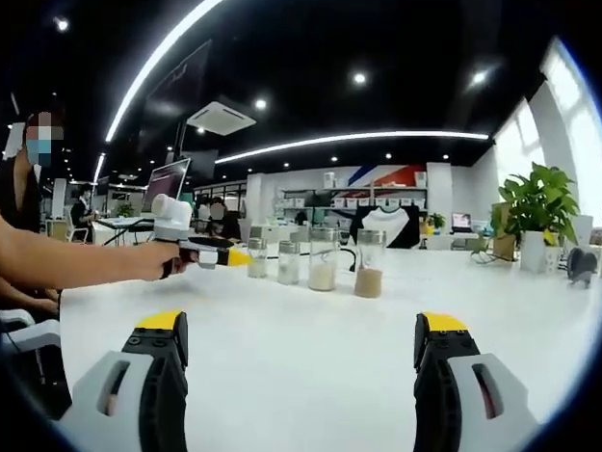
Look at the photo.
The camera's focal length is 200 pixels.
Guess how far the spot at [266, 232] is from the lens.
137.8 inches.
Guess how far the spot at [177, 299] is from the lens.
10.9 inches.
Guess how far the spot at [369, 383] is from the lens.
5.0 inches.
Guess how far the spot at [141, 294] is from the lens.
10.2 inches.
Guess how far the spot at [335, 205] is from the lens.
210.6 inches.
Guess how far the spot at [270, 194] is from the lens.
235.5 inches.
